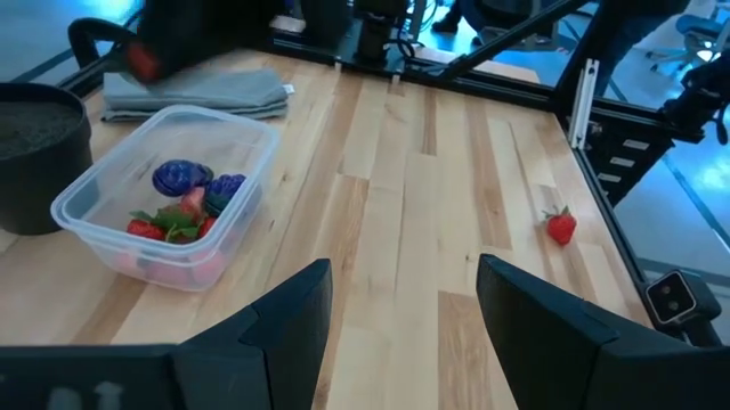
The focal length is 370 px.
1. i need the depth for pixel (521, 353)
~80mm
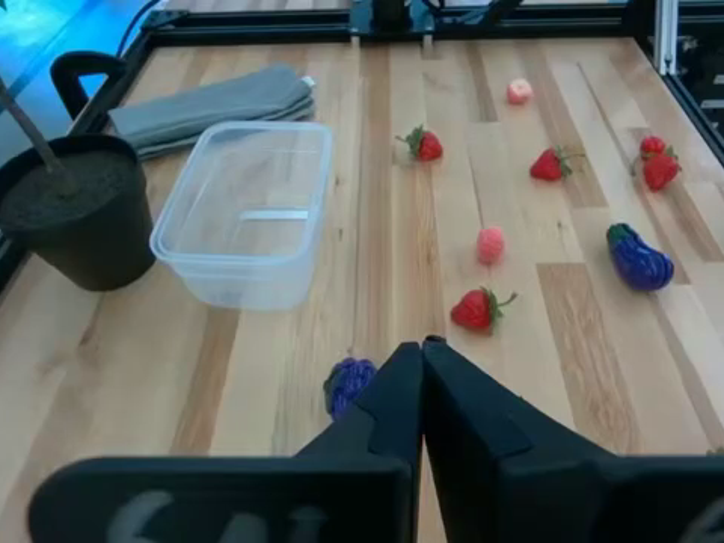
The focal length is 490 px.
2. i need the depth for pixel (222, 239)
~482mm
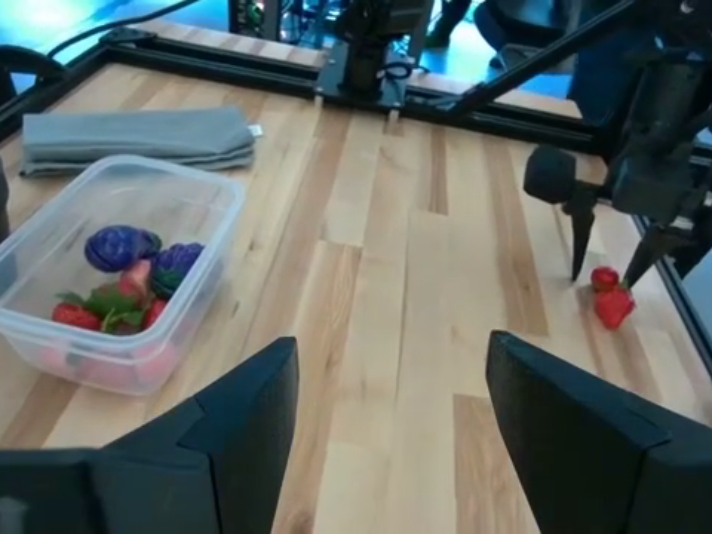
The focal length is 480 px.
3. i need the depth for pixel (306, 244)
~466mm
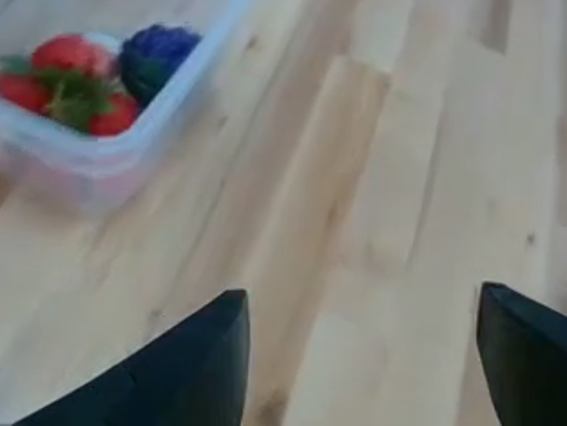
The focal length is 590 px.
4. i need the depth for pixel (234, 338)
~90mm
